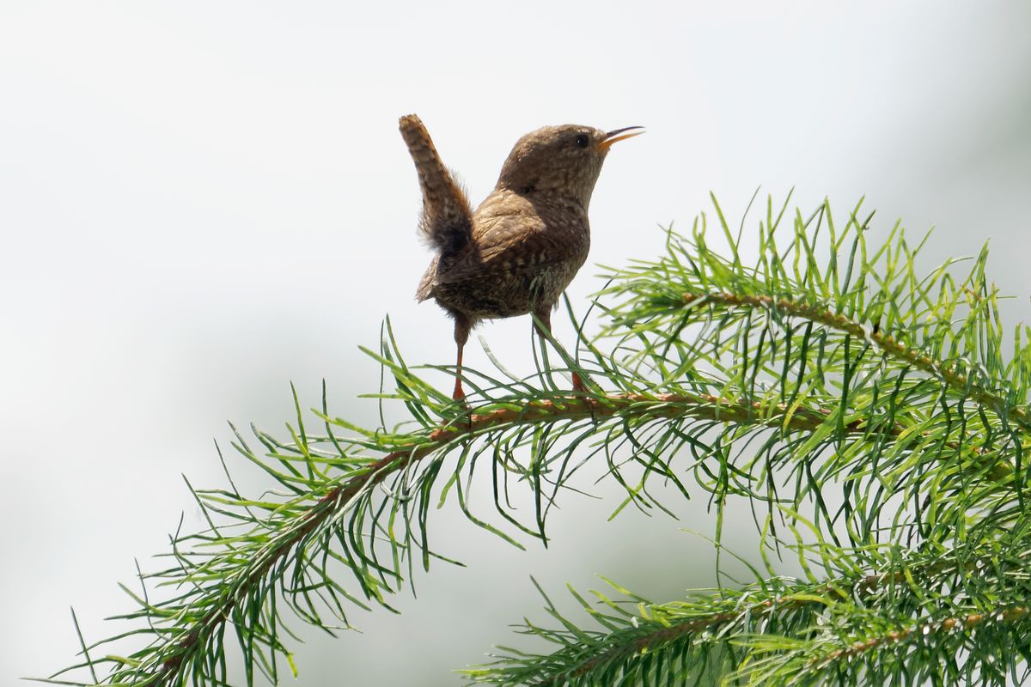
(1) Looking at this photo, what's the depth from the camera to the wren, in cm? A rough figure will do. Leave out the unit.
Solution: 38
